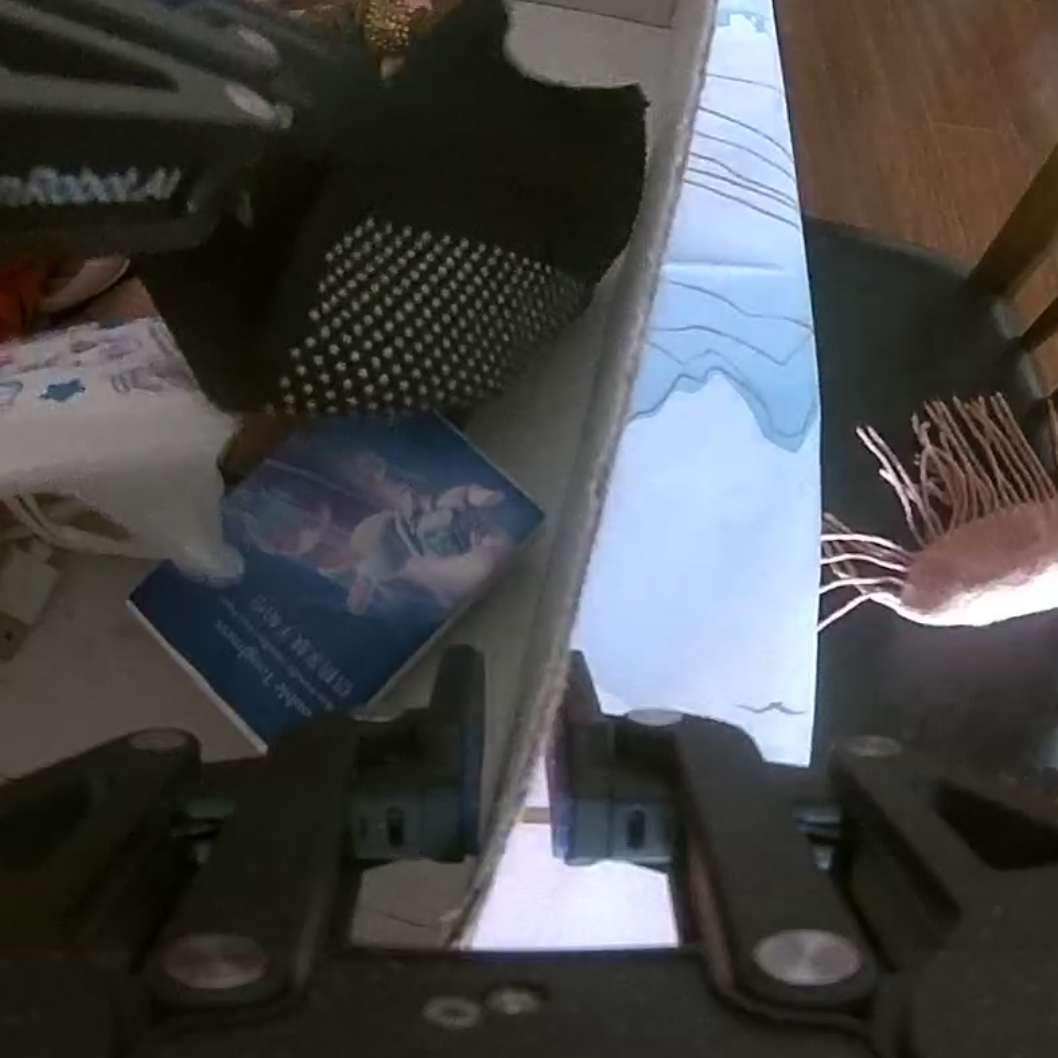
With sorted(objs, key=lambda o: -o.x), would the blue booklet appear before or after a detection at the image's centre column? After
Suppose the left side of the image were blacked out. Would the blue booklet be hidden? Yes
